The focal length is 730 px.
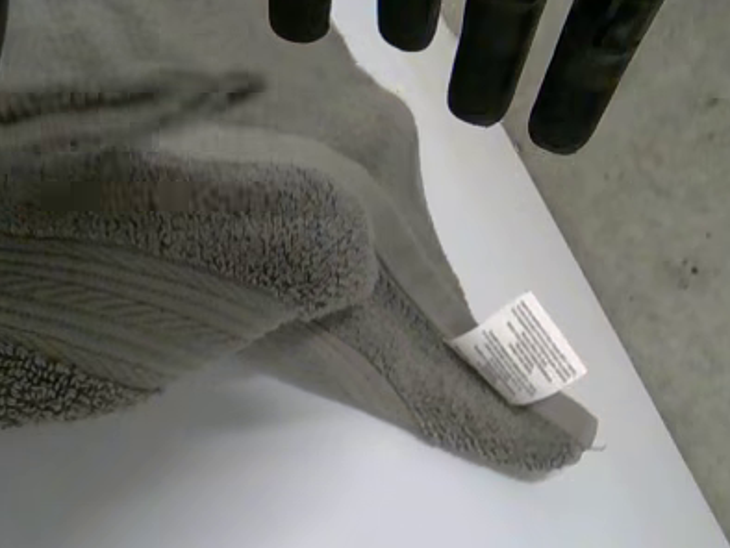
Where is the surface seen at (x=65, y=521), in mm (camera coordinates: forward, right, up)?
(172, -74, -62)

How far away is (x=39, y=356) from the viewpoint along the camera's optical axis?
0.176m

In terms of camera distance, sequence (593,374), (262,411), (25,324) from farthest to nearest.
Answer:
(593,374) > (262,411) > (25,324)

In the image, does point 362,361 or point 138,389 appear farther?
point 362,361

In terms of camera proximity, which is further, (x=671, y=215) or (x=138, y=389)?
(x=671, y=215)

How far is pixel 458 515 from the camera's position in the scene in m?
0.303

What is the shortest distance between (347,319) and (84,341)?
11.2cm

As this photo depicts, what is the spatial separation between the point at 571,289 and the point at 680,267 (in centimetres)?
9.1

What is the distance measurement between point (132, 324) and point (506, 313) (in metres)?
0.171

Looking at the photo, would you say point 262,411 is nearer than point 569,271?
Yes

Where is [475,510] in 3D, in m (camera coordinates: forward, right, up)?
(0.315, 0.046, -0.100)

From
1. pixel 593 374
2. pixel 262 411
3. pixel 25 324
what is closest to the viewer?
pixel 25 324

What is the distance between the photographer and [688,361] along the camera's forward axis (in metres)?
0.620

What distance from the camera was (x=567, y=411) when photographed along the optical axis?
364mm

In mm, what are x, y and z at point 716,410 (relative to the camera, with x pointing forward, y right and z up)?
(608, 274, -108)

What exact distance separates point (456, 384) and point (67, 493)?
7.43 inches

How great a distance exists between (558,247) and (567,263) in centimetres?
1.7

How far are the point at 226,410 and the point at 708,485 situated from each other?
50.2cm

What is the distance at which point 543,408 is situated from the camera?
1.151ft

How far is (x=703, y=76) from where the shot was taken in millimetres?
628

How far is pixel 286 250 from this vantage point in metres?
0.223

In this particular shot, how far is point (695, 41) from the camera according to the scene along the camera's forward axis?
2.074 feet

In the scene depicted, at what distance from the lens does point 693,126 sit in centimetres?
62.9
